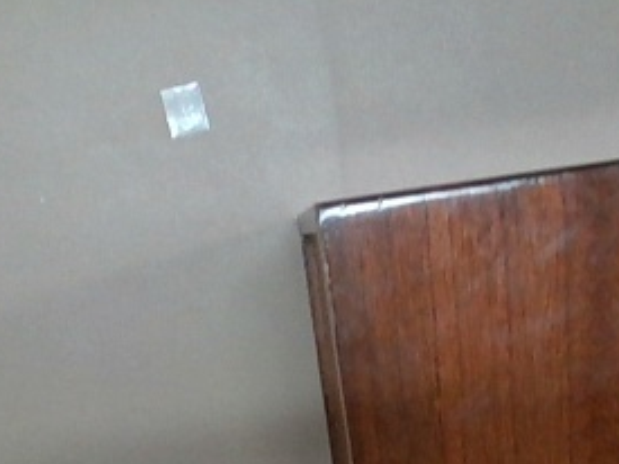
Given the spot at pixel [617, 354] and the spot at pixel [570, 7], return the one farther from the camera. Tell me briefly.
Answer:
The spot at pixel [570, 7] is the more distant one.
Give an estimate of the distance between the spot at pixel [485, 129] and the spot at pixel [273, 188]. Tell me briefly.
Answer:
Looks like 5.4 in.
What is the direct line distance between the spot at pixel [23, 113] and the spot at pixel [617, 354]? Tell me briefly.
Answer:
Straight line: 15.0 in.
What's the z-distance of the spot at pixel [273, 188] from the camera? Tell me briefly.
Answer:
Its depth is about 21.9 in.
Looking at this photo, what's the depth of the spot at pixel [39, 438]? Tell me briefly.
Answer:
Approximately 21.4 in.
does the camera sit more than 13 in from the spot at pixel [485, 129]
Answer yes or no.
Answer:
Yes
